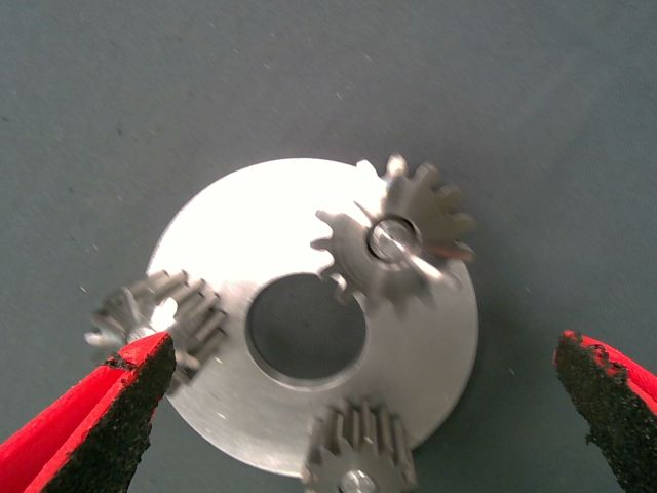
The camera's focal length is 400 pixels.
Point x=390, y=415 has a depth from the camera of 16.0 centimetres.
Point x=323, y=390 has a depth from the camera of 16.1 centimetres.
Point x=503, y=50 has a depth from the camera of 13.8 centimetres.
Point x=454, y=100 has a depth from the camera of 14.2 centimetres.
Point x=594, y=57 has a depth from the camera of 13.8 centimetres.
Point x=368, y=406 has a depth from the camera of 15.9 centimetres.
